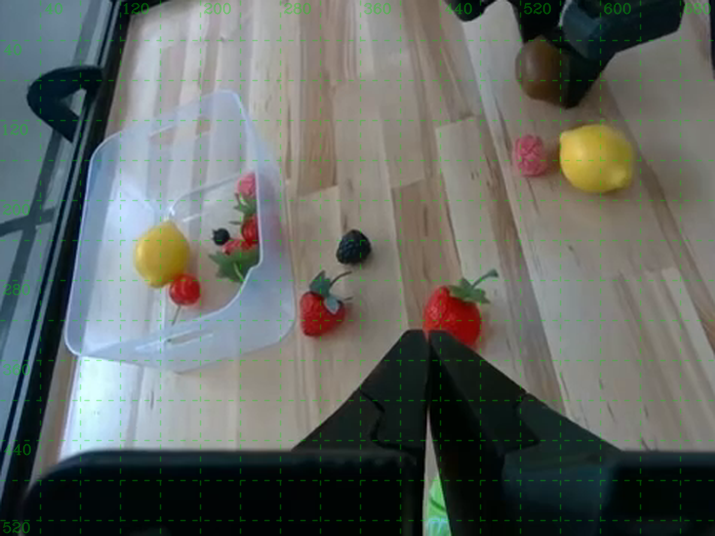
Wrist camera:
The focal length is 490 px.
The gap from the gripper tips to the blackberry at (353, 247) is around 245 mm.
